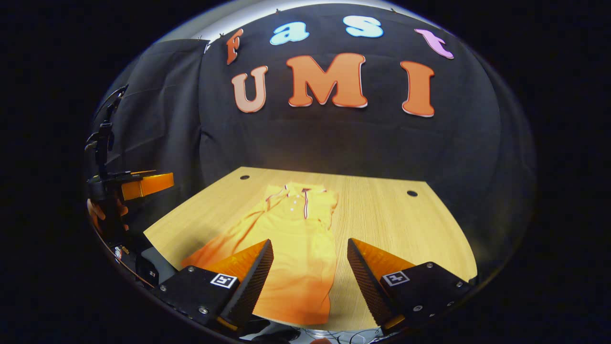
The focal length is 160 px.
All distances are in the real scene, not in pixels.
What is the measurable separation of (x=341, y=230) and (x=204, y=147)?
0.966 m

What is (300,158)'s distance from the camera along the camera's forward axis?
791mm

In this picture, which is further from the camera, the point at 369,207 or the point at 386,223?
the point at 369,207

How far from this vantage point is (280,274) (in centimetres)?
24.4

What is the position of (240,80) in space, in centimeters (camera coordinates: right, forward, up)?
(-36.2, 63.2, 59.9)

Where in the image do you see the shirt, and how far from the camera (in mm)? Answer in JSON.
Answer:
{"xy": [296, 234], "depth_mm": 366}

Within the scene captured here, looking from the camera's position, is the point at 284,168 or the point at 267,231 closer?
the point at 267,231

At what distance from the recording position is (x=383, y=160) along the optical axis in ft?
2.167

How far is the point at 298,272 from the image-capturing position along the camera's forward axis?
25.2cm

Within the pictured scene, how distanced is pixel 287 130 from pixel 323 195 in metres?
0.402

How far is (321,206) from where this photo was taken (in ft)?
1.593

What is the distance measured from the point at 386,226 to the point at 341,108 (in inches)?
21.27

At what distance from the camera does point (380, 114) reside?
54.7 centimetres

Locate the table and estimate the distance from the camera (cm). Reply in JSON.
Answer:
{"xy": [396, 224], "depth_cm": 37.2}

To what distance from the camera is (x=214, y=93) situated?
2.275 feet

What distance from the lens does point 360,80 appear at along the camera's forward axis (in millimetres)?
483

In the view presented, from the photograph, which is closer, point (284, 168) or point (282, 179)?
point (282, 179)

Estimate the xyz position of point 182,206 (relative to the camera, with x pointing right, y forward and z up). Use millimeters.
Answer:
(-504, 462, -139)

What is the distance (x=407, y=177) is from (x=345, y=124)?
43.1cm
